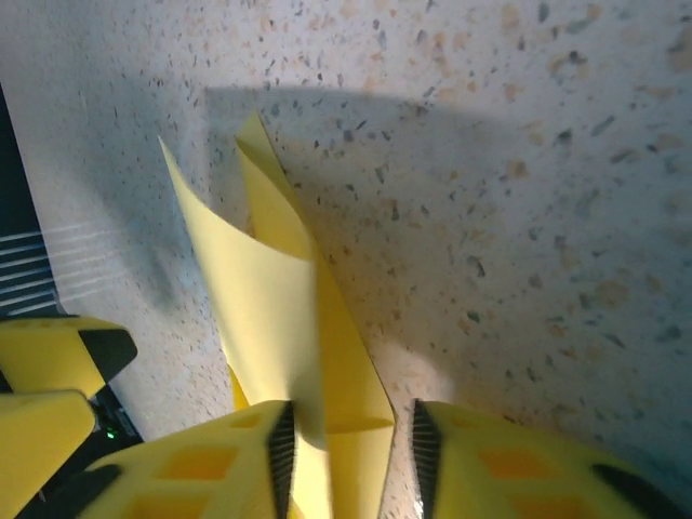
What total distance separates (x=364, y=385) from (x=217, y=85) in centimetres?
10.2

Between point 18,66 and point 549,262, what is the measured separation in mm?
469

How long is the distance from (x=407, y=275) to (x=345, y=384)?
0.04 m

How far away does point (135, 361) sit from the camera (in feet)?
1.08

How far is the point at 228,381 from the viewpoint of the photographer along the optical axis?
0.19 meters

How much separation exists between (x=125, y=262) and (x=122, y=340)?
8.8 cm

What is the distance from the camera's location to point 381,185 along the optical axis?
0.307ft

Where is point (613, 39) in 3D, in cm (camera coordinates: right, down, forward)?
(3.6, -3.0, 5.6)

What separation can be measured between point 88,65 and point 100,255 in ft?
0.50

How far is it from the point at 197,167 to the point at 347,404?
105 mm

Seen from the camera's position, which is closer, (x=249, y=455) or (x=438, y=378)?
(x=249, y=455)

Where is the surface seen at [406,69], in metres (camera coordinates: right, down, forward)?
(0.011, -0.037, 0.081)

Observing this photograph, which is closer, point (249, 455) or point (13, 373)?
point (249, 455)

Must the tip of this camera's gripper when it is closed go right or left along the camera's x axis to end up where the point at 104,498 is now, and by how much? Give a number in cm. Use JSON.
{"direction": "left", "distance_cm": 3.3}

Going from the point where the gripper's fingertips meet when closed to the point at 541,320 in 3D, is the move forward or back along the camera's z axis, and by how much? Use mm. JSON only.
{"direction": "back", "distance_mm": 19}

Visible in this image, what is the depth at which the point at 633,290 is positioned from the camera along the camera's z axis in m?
0.06

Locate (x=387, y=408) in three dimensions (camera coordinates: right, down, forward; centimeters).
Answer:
(1.0, 3.8, 11.1)

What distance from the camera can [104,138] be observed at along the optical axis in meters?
0.24

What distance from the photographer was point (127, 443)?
0.41 m

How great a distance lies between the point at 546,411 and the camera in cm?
7.8

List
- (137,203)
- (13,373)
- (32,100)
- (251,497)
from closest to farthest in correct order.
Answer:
1. (251,497)
2. (13,373)
3. (137,203)
4. (32,100)

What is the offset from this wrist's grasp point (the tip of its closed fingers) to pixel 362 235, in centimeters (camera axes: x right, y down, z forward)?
(0.2, -4.1, 0.9)

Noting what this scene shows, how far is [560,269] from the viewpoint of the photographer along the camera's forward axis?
0.228ft

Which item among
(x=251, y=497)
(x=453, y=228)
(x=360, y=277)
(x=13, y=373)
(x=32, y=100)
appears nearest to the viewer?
(x=251, y=497)

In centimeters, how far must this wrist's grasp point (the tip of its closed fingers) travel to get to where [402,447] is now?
2.7

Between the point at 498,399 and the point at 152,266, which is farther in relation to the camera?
the point at 152,266

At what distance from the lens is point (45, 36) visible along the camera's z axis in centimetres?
27.2
